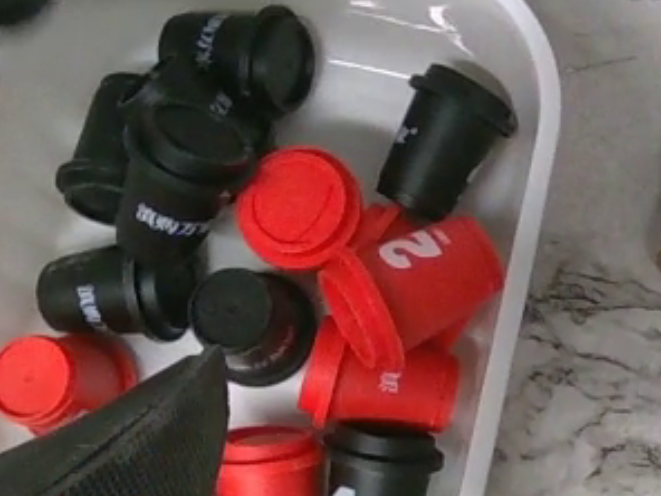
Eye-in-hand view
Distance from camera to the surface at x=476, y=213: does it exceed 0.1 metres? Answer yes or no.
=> yes
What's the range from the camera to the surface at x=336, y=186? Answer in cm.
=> about 25.5 centimetres
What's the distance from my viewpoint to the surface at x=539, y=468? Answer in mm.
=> about 271 millimetres
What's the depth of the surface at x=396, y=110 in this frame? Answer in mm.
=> about 301 millimetres
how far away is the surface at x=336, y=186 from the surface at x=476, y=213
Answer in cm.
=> about 5.7 centimetres
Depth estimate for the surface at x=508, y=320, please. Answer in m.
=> about 0.217 metres
